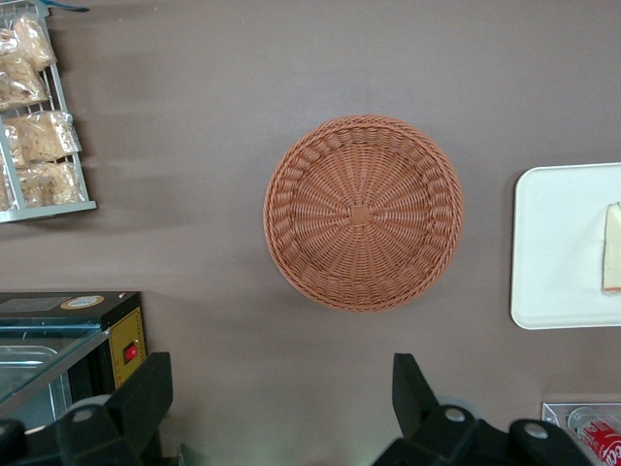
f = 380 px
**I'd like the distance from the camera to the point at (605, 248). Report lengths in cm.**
59.7

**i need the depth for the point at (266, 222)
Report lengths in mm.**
562

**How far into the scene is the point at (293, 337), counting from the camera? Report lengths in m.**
0.652

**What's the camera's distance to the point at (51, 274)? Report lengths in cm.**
65.2

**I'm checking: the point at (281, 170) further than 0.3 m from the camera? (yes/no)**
yes

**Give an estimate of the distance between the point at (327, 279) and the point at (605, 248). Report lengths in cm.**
44.8

